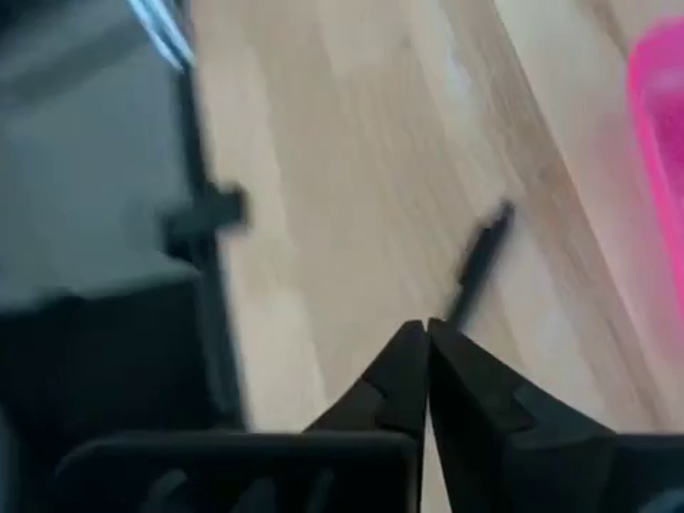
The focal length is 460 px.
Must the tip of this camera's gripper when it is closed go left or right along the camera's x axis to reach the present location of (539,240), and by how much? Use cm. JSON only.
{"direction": "right", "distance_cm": 6.9}

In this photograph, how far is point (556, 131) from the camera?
0.682ft

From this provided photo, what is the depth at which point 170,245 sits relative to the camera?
28.7 centimetres

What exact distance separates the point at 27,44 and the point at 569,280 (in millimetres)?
454

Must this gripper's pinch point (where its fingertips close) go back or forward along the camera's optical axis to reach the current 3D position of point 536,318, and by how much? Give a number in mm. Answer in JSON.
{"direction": "forward", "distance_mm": 84}

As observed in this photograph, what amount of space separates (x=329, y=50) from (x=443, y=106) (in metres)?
0.085

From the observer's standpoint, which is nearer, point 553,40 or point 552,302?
point 552,302

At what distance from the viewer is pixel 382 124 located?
0.814ft

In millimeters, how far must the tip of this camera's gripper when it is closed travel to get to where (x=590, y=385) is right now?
112

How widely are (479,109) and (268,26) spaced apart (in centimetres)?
15.7

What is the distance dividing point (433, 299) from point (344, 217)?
0.215 ft

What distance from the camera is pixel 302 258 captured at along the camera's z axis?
9.76 inches

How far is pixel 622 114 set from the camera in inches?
7.76

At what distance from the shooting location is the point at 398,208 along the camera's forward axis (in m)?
0.232

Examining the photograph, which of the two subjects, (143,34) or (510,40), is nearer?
(510,40)

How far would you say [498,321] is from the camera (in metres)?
0.199

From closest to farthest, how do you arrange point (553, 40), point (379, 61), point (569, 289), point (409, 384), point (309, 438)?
point (309, 438) → point (409, 384) → point (569, 289) → point (553, 40) → point (379, 61)

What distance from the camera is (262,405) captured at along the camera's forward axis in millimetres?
237

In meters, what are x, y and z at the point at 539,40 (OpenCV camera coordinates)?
(0.098, -0.108, 0.222)

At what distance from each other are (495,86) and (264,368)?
0.607ft

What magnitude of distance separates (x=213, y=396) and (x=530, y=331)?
0.166m

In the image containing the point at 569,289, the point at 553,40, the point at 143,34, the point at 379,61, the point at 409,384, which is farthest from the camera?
the point at 143,34

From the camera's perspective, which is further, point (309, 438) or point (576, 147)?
point (576, 147)

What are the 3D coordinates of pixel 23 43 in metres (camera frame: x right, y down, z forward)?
(-0.262, -0.176, 0.402)

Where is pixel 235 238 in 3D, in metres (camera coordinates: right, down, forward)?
(-0.060, -0.010, 0.269)

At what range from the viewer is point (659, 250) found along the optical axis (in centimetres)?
17.8

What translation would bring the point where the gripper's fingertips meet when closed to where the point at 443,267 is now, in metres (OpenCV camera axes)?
(0.029, -0.014, 0.107)
